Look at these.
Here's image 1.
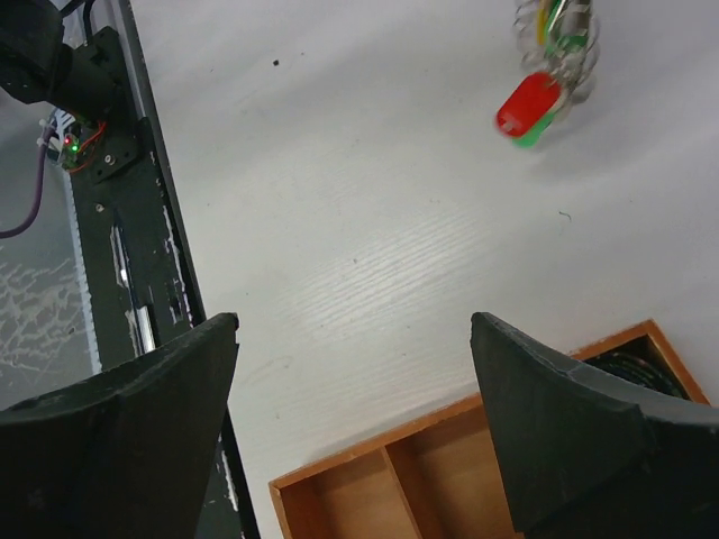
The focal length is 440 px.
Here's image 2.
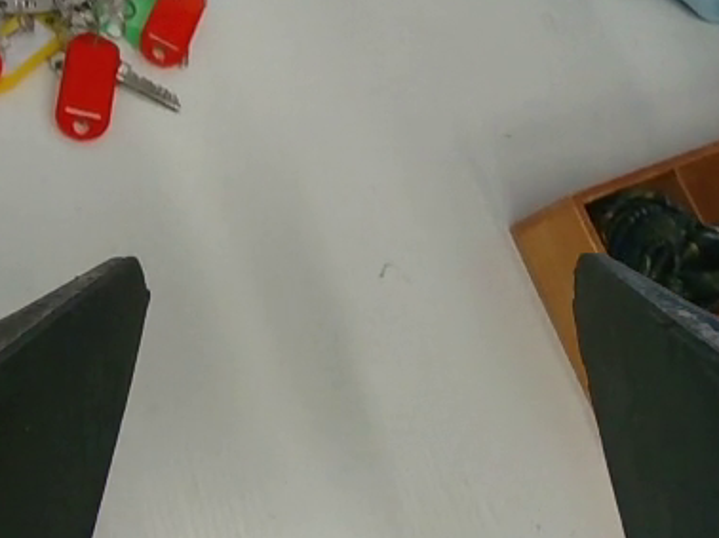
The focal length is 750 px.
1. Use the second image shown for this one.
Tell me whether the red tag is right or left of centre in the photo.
left
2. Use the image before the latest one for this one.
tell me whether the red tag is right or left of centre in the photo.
right
